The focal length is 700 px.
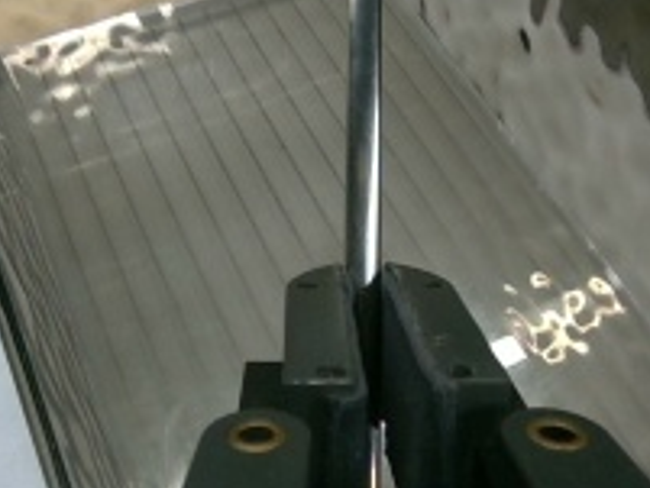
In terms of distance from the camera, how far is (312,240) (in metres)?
0.210

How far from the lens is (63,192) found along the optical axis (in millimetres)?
215

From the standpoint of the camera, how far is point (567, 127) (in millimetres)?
203

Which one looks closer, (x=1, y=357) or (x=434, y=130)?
(x=1, y=357)

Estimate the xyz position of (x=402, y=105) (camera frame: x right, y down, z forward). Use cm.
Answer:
(2.6, -4.6, 23.8)

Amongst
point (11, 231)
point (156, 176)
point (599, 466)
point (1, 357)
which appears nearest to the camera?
point (599, 466)

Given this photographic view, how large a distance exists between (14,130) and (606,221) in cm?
18.4

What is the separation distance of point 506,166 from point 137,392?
0.434 feet

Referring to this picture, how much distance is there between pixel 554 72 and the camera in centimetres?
20.1

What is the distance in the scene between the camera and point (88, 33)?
0.818 feet

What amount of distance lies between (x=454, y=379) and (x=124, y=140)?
6.98 inches

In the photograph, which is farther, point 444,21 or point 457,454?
point 444,21

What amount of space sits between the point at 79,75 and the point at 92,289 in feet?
0.273

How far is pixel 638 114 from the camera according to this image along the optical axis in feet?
0.581

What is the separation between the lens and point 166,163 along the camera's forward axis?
0.729 ft

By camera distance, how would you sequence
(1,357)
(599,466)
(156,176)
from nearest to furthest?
1. (599,466)
2. (1,357)
3. (156,176)

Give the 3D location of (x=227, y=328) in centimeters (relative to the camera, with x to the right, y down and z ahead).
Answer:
(-2.7, 2.3, 19.4)

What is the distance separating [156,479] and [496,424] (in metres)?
0.121

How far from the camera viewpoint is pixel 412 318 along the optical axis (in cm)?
8.4

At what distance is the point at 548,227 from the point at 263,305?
0.090 meters

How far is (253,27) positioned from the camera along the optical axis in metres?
0.255

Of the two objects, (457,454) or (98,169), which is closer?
(457,454)

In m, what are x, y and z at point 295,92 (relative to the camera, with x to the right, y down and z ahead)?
(-0.010, -0.051, 0.240)
